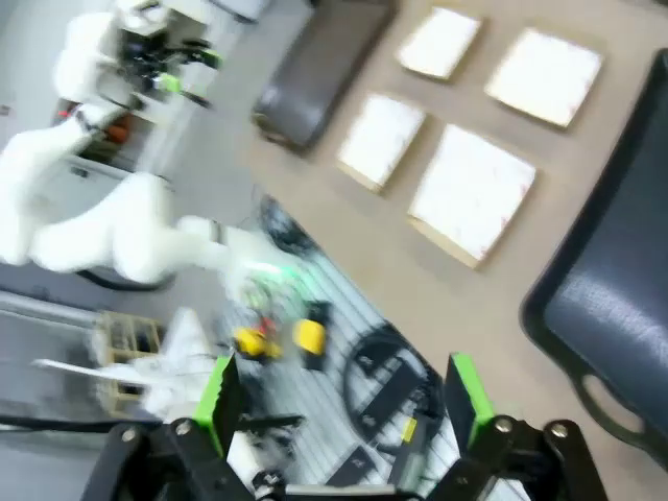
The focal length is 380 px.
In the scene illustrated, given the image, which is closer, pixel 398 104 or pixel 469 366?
pixel 469 366

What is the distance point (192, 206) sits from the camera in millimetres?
3483

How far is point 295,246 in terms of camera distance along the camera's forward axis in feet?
3.01

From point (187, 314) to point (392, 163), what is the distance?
35.12 inches

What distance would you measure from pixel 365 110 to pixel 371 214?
181 millimetres

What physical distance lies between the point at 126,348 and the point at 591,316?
329.3 cm

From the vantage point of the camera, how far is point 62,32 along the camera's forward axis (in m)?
2.67

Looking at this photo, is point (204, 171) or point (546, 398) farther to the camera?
point (204, 171)

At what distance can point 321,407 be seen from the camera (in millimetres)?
757

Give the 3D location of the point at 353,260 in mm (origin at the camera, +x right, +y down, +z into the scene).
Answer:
(28, 2, 583)

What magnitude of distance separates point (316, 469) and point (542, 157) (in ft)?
2.37

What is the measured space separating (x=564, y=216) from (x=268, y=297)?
2.307 ft

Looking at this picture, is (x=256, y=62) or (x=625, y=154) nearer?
(x=625, y=154)

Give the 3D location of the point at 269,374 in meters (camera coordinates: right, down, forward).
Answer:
(-0.161, 0.284, 0.896)

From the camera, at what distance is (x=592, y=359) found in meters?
0.31

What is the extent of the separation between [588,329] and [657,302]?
0.08 m

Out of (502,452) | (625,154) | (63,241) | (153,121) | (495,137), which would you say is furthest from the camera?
(153,121)

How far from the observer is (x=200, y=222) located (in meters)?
0.83

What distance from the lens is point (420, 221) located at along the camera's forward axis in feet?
1.63

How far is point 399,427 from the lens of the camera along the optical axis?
620 millimetres

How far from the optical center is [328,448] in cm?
72.2

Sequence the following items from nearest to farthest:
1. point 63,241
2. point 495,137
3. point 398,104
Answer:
point 495,137 → point 398,104 → point 63,241

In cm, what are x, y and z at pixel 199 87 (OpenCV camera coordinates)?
(-155.8, -197.7, 386.6)
